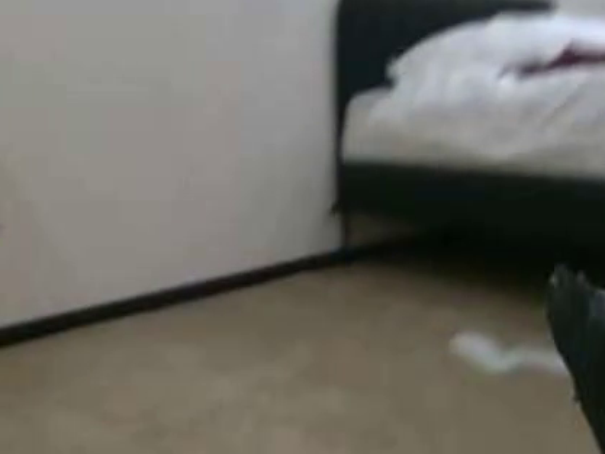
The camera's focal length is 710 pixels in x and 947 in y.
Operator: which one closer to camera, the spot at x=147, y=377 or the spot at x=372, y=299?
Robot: The spot at x=147, y=377
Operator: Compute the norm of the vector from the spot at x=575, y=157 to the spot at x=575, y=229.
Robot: Approximately 18 centimeters
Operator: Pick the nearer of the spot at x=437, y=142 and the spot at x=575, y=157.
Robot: The spot at x=575, y=157
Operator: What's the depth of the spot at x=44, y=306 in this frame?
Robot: Approximately 214 centimeters
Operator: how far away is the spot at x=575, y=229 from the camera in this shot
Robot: Approximately 223 centimeters
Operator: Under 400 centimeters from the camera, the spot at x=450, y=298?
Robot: Yes
